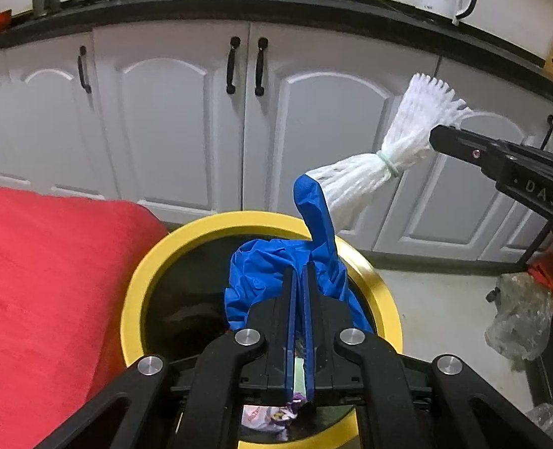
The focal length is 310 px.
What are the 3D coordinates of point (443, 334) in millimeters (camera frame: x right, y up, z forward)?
(504, -346, 805)

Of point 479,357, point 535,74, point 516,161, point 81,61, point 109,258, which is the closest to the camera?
point 516,161

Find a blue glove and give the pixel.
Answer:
[275,281]

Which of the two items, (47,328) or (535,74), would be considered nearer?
(47,328)

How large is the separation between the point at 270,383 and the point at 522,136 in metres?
0.82

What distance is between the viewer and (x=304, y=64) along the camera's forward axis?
55.5 centimetres

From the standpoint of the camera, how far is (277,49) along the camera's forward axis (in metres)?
0.54

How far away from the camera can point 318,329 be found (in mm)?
82

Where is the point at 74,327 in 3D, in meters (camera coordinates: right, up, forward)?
(-0.160, -0.083, 0.196)

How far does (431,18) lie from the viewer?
0.71 m

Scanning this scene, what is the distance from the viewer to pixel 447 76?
1.692 ft

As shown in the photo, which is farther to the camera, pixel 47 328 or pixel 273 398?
pixel 47 328

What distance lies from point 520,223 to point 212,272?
0.93 meters

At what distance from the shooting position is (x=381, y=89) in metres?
0.56

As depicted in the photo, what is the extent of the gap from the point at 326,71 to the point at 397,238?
52.7 centimetres

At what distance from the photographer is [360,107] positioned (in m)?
0.60

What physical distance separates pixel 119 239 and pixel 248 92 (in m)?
0.46

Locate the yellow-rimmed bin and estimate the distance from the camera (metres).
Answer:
(135, 290), 0.264 metres

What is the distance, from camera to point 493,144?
0.14m
